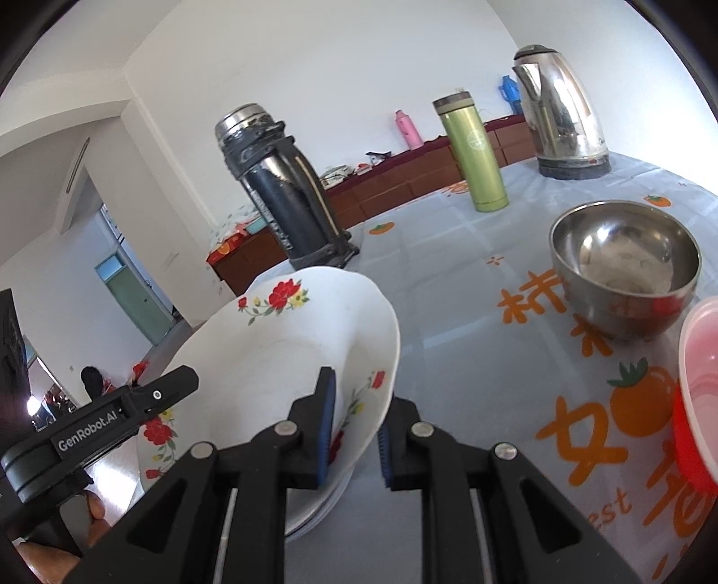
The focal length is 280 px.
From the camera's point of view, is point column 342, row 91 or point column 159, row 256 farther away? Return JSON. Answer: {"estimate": "point column 159, row 256"}
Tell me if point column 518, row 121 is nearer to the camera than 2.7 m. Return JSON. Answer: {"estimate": true}
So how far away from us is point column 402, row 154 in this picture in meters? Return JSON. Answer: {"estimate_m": 2.01}
